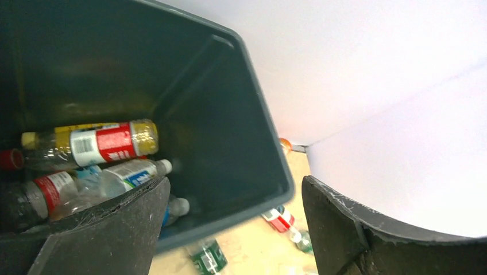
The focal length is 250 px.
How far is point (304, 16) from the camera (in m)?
0.400
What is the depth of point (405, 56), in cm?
55.4
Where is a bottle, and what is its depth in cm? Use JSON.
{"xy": [66, 150], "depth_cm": 40.9}
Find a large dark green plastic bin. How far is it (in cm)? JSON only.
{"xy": [110, 60], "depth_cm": 34.3}
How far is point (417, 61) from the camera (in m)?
0.583
